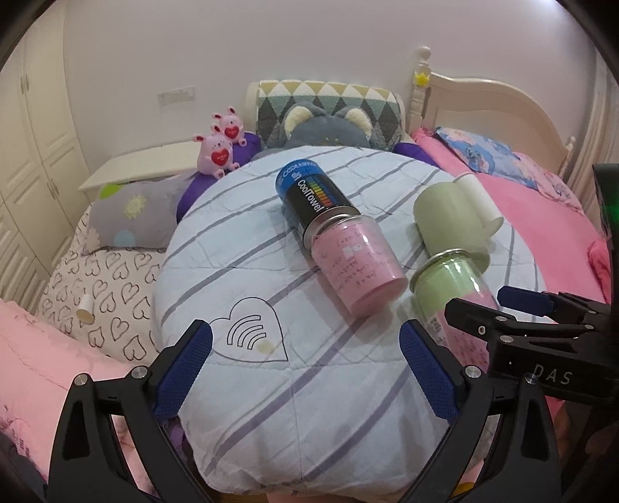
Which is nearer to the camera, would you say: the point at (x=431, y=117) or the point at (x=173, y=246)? The point at (x=173, y=246).
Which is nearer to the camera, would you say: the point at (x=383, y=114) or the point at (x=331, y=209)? The point at (x=331, y=209).
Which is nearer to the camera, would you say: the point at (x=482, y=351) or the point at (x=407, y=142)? The point at (x=482, y=351).
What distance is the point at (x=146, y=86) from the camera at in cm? Around 86.8 cm.
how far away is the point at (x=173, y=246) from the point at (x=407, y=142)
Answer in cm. Around 106.5 cm.
